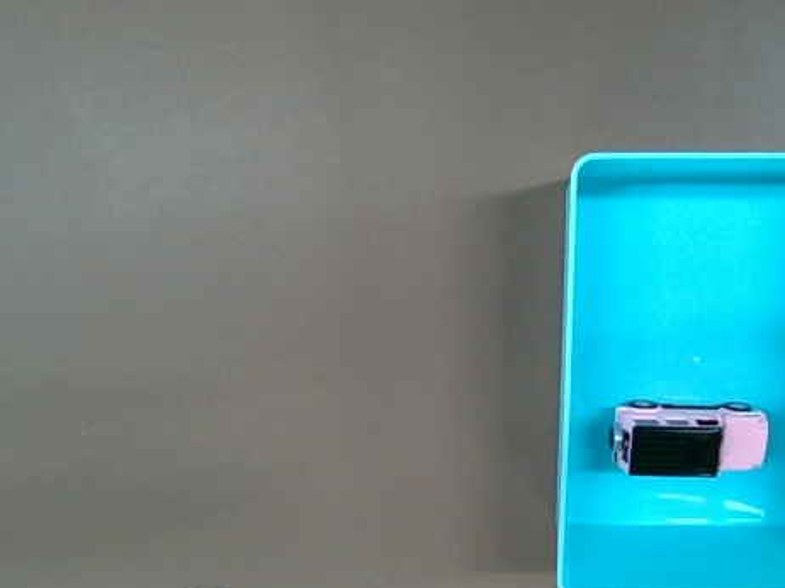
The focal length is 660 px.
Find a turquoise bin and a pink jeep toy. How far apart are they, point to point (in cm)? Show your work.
Turquoise bin: pixel (762, 277), depth ~ 53.4 cm
Pink jeep toy: pixel (656, 439), depth ~ 51.3 cm
Gap across the image ~ 15.9 cm
Depth gap = 53.4 - 51.3 = 2.1 cm
Distance = sqrt(gap across the image**2 + depth gap**2) = sqrt(15.9**2 + 2.1**2) = 16.0 cm
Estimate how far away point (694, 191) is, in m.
0.52
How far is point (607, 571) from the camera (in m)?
0.52
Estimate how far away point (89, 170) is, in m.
0.53
